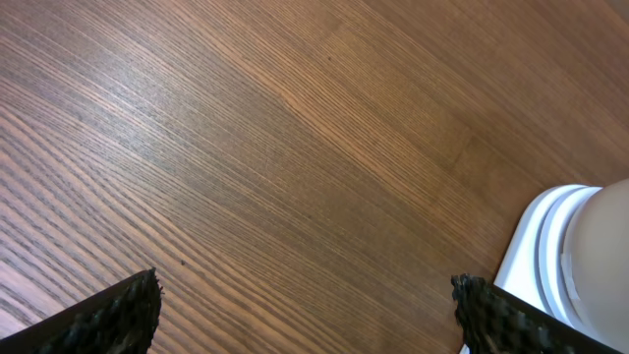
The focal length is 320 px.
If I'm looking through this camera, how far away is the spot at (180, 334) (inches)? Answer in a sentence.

The estimated depth of the spot at (180, 334) from the camera is 8.4 inches.

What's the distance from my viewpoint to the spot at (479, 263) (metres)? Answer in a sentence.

The spot at (479, 263) appears at a camera distance of 0.287 metres.

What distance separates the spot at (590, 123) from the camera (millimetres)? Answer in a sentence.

The z-distance from the camera to the spot at (590, 123) is 356 millimetres.

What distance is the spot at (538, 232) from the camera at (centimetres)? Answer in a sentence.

The spot at (538, 232) is at a depth of 28.0 centimetres.

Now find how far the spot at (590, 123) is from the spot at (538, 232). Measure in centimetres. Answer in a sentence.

The distance separating the spot at (538, 232) and the spot at (590, 123) is roughly 17.5 centimetres.

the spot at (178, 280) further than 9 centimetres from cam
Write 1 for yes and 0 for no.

1

